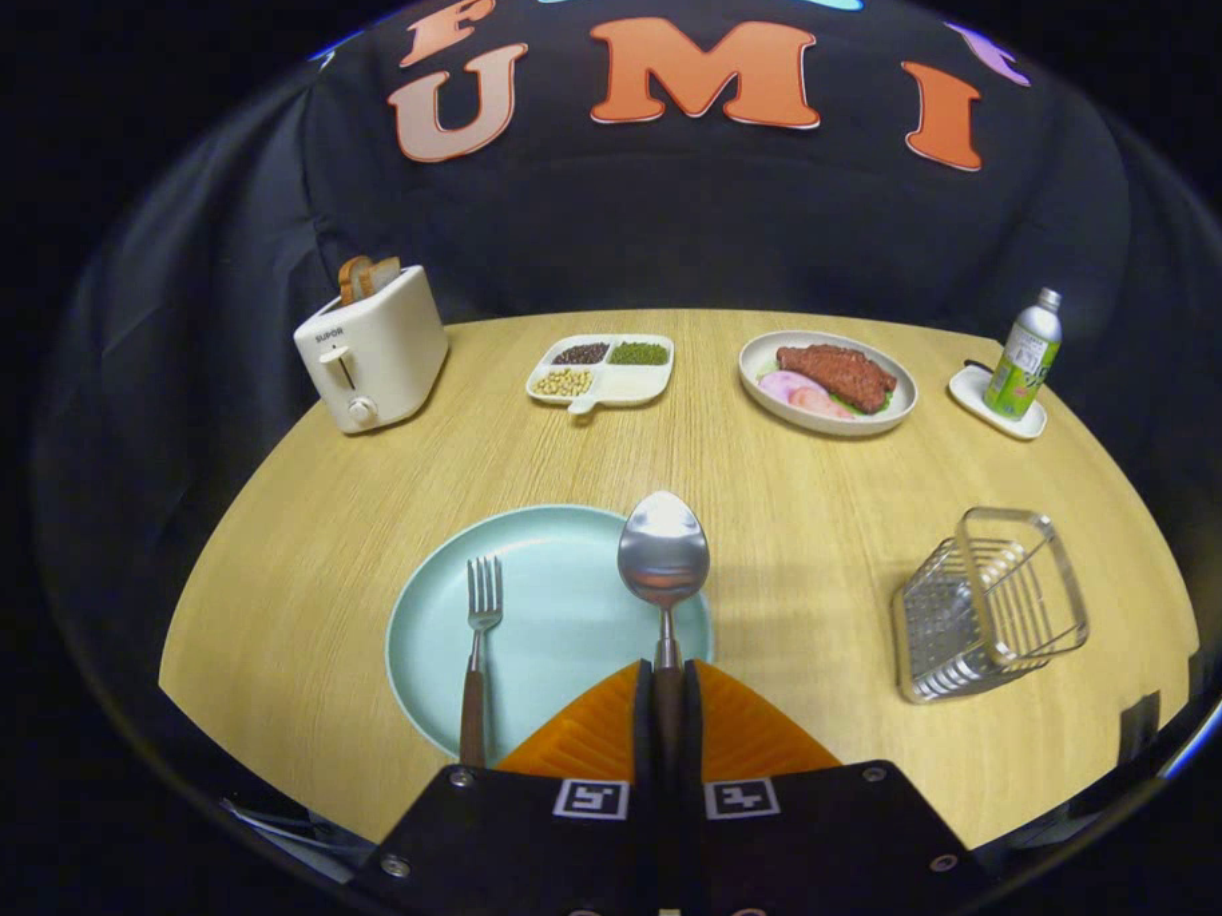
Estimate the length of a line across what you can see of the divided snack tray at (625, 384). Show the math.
Physical size ≈ 16.3 cm
Edge pixels: (529, 376), (672, 368)
Apparent size = √((672 − 529)² + (376 − 368)²) = 143 px
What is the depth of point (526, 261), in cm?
64.8
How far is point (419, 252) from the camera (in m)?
0.623
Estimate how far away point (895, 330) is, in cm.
60.7
